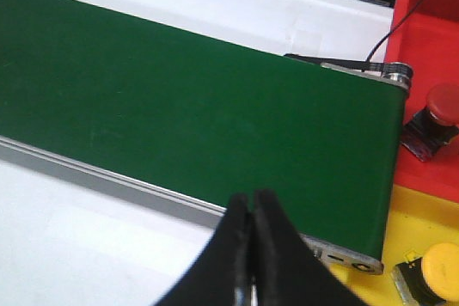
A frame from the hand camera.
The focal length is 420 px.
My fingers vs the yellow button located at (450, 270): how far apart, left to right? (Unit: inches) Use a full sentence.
To line the gripper up with the yellow button located at (450, 270), it needs to move 5.1 in to the right.
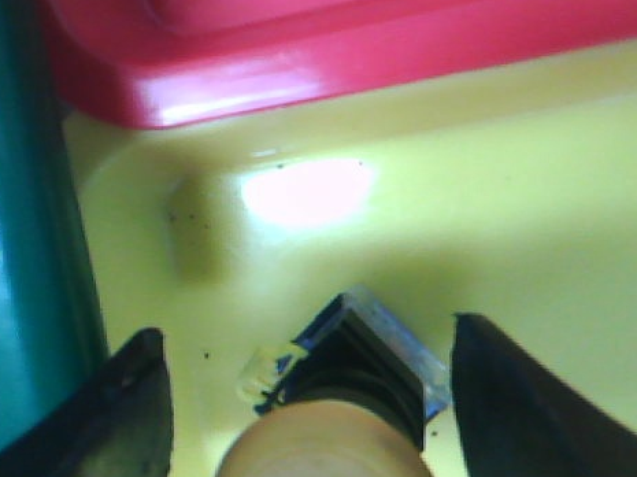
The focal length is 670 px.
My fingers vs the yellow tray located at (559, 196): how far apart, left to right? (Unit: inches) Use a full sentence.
To line the gripper up with the yellow tray located at (559, 196), it needs to move 2.4 in to the right.
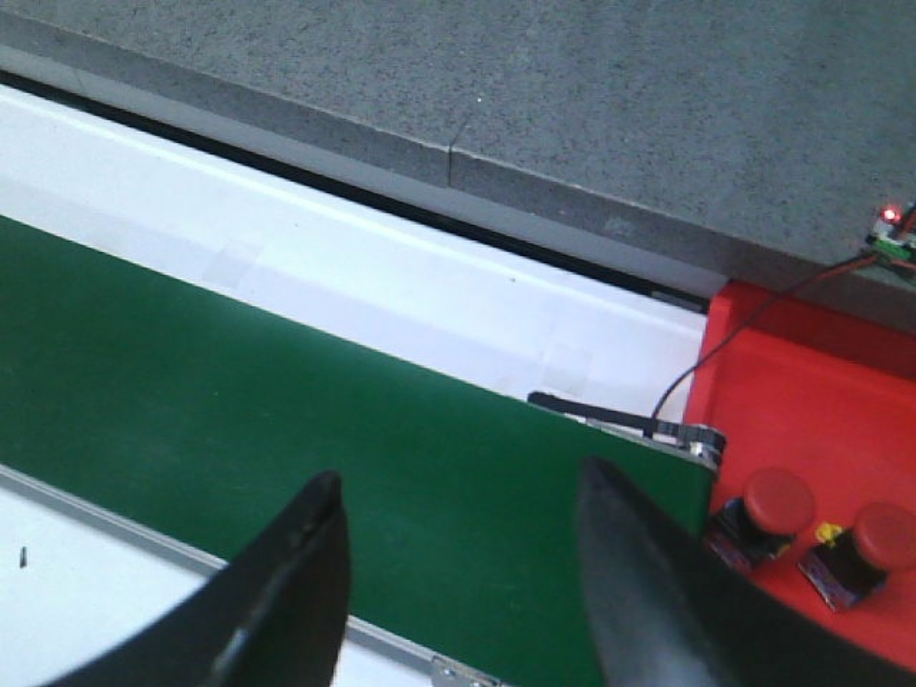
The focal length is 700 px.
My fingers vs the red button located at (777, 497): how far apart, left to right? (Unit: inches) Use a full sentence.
To line the gripper up with the red button located at (777, 497), it needs to move 6.6 in to the right.
